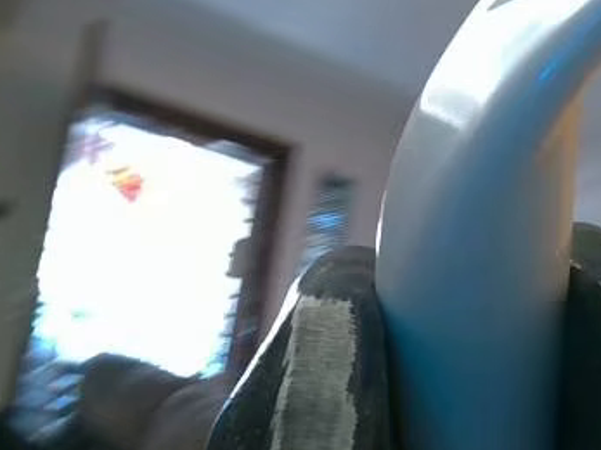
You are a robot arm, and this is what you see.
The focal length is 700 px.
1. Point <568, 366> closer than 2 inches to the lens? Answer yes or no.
no
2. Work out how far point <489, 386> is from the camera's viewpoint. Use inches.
2.8 inches
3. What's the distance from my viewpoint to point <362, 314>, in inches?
2.8 inches
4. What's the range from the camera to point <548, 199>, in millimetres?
67 millimetres
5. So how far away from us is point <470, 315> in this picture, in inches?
2.7 inches
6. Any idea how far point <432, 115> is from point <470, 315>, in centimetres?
2.1 centimetres
